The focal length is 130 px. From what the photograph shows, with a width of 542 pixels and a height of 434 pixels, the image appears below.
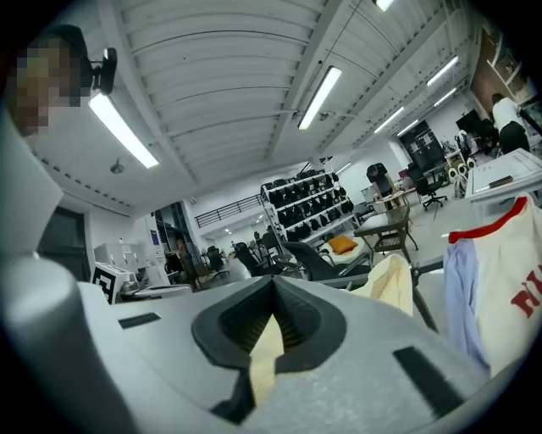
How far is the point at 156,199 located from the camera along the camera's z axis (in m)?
2.454

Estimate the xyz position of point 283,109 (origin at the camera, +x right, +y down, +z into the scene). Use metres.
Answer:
(0.198, -1.821, 1.871)

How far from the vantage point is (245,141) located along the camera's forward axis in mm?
2373

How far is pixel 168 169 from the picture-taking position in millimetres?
2015

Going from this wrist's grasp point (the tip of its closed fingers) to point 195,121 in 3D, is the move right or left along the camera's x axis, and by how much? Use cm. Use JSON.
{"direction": "left", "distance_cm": 111.8}

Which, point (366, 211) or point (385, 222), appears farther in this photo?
point (366, 211)

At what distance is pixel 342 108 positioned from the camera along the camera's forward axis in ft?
7.474

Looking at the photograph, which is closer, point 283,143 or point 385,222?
point 385,222

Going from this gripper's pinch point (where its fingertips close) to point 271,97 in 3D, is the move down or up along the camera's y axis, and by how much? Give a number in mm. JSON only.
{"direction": "up", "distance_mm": 1873}

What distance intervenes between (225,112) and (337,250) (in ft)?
9.730

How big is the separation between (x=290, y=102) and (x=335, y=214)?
250.1 cm

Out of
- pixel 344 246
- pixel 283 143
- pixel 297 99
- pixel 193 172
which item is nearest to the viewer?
pixel 297 99

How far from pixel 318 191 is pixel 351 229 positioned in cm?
164.9

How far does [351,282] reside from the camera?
1.013ft

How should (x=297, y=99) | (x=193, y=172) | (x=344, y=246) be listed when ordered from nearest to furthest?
(x=297, y=99), (x=344, y=246), (x=193, y=172)

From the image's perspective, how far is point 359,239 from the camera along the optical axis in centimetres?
216.1

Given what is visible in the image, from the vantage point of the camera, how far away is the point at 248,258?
2346mm

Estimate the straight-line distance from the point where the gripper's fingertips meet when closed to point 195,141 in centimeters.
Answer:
247.0

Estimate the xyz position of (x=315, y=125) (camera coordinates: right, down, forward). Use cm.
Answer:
(106.5, -214.6, 267.4)

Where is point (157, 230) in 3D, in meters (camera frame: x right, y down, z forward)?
(-3.781, 0.552, 3.333)

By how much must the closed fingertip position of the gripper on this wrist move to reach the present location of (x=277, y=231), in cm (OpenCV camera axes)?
(13.7, 39.4, 294.8)

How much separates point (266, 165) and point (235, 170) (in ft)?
2.714

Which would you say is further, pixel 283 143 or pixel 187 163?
pixel 283 143

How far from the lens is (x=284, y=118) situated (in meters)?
1.953

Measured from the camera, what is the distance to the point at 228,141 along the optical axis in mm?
2187

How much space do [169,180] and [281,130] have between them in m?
2.610

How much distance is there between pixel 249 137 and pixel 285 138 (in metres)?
0.926
